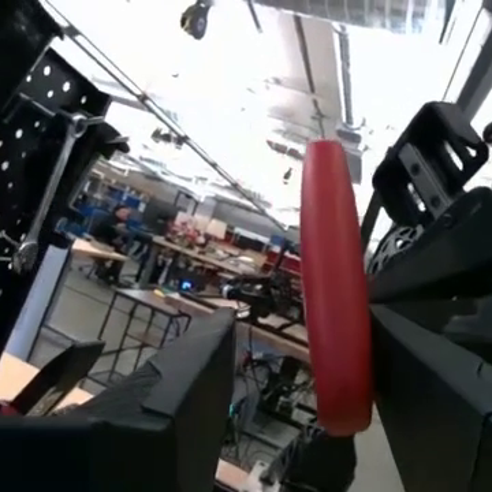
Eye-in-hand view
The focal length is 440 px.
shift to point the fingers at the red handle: Right: 0.00 metres, then up: 0.02 metres
